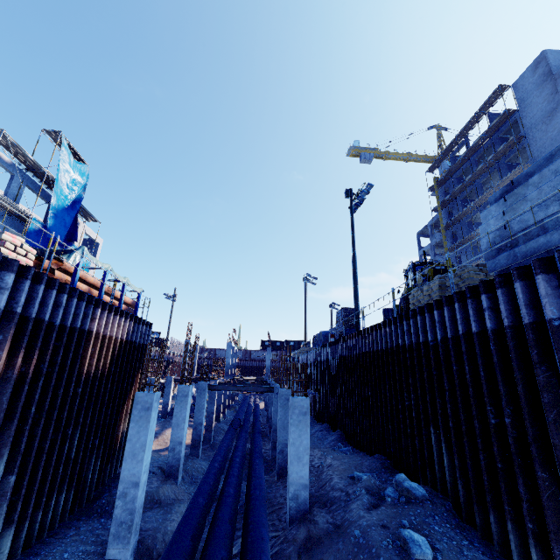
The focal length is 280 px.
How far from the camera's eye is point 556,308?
5398 millimetres

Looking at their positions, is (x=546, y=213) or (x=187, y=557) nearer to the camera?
(x=187, y=557)

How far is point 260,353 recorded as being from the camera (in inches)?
2552

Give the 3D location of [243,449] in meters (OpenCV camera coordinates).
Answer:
(-1.80, 8.37, 13.84)

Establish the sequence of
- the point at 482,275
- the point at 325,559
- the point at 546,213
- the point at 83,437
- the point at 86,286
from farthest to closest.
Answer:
the point at 86,286 > the point at 83,437 > the point at 482,275 > the point at 325,559 > the point at 546,213

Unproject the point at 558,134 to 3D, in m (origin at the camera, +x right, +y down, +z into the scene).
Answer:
(28.66, -14.98, 28.80)

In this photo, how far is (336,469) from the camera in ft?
37.3

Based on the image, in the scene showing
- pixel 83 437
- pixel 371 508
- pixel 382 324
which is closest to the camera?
pixel 371 508

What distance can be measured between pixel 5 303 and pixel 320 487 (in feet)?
37.7

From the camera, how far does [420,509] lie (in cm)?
755

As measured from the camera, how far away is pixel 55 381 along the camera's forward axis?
8.73m

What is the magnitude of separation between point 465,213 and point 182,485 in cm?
4599

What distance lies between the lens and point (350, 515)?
7.75 m

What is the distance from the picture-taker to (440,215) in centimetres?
4375

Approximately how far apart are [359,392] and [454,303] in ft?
29.0

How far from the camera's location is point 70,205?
24594 mm

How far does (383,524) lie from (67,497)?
1022cm

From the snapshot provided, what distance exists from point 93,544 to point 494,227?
14386mm

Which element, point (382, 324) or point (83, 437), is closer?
point (83, 437)

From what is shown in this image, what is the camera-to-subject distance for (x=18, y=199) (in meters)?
21.6

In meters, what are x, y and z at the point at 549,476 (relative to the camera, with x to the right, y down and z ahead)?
(5.17, 3.77, 5.37)

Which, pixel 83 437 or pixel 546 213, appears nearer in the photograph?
pixel 546 213

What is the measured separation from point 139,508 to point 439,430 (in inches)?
368
